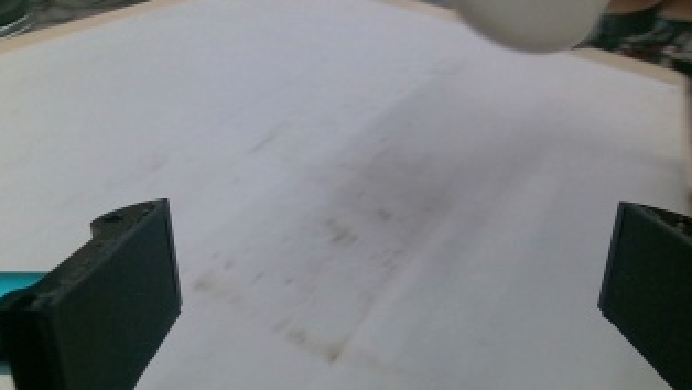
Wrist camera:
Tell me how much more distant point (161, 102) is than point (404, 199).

Along the optical axis, point (161, 102) lies beyond point (404, 199) by 6.0cm.

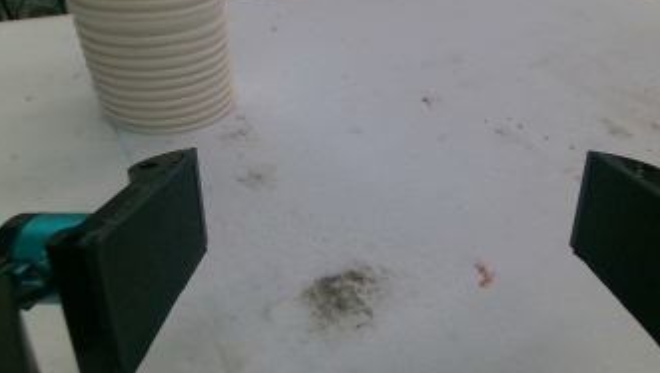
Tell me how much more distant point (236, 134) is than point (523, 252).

Along the optical axis, point (236, 134) lies beyond point (523, 252) by 5.5cm.

